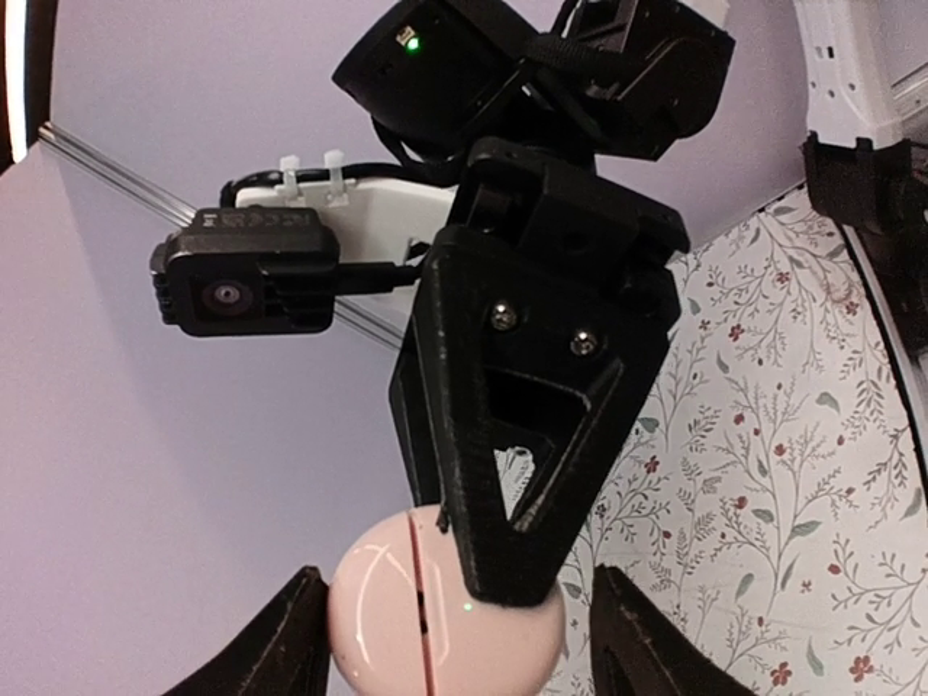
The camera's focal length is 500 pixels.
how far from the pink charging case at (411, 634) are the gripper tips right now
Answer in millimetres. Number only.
16

